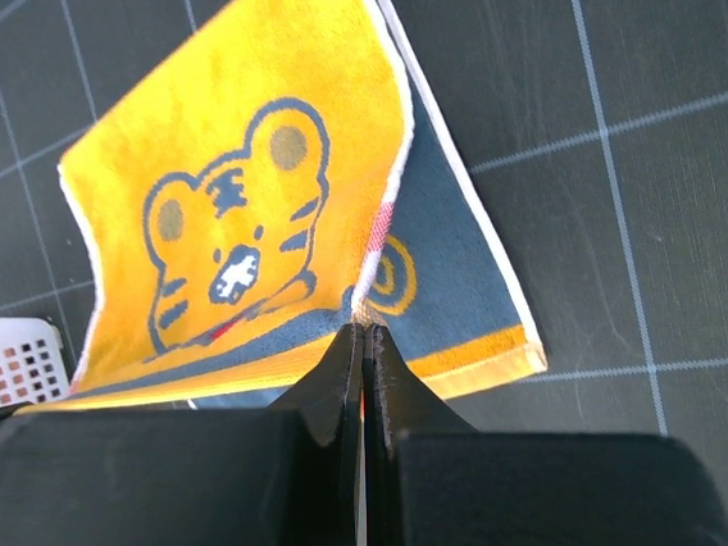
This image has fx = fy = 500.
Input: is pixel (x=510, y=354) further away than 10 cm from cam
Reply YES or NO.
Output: YES
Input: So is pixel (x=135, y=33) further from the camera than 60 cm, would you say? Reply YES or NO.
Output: NO
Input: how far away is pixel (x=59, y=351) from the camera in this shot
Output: 41.8 cm
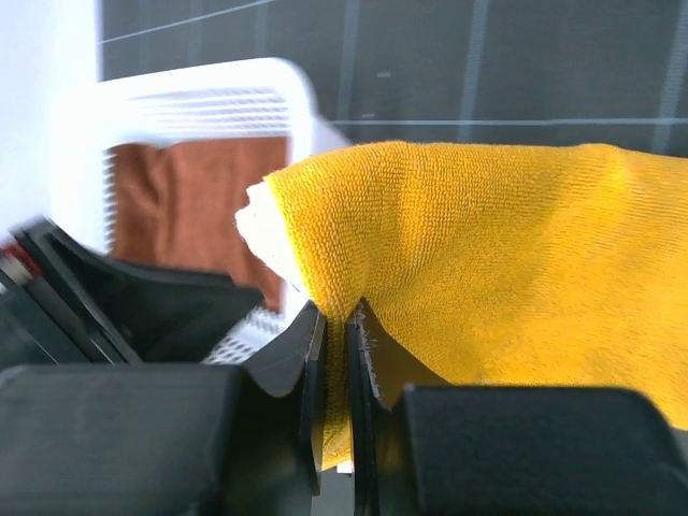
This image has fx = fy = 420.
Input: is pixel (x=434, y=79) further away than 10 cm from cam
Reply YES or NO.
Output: YES
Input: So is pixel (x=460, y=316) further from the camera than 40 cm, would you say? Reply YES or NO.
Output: NO
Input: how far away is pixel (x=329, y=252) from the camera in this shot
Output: 11.1 cm
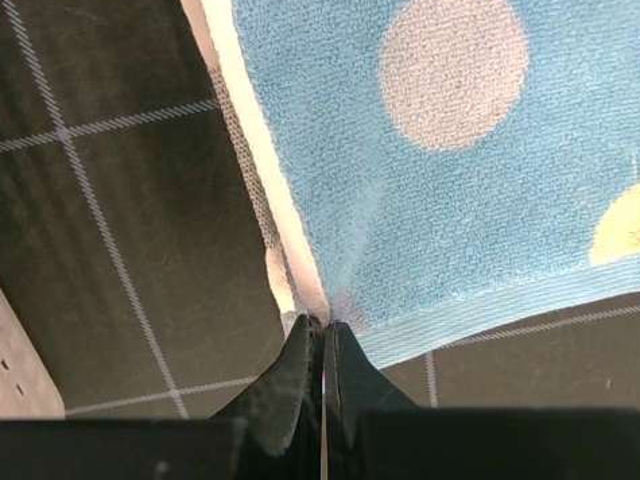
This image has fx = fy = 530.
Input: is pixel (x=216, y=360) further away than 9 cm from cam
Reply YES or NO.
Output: YES
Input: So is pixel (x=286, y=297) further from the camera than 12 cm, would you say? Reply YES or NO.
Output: YES
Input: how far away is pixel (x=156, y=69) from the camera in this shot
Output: 15.9 cm
